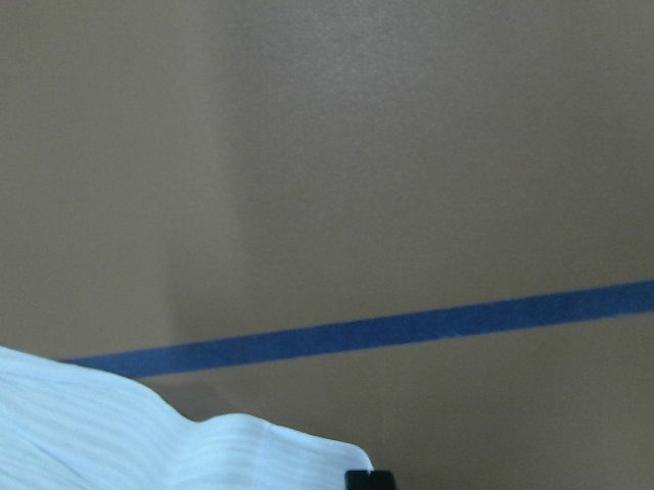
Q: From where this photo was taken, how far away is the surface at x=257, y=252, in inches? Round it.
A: 6 inches
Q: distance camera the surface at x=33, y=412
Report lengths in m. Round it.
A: 0.17 metres
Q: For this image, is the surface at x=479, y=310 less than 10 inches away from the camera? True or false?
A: true
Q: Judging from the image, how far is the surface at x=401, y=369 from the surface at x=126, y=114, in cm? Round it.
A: 13 centimetres
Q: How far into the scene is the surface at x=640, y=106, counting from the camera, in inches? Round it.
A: 6 inches
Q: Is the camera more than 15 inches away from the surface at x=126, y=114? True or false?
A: false
